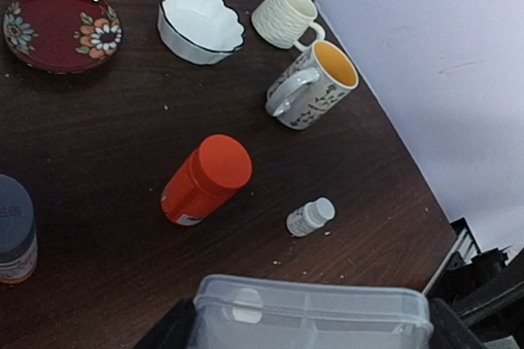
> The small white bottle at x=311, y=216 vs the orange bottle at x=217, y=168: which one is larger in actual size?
orange bottle
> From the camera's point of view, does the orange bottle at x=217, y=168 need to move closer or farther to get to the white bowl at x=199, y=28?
farther
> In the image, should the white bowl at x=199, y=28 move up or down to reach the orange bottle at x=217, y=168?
down
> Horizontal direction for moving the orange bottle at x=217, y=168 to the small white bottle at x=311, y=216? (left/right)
right
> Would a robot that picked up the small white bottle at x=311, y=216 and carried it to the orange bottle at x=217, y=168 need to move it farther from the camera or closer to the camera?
closer
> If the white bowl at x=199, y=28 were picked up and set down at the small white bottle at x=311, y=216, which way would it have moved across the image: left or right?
right
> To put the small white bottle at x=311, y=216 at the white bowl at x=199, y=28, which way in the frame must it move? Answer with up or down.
up
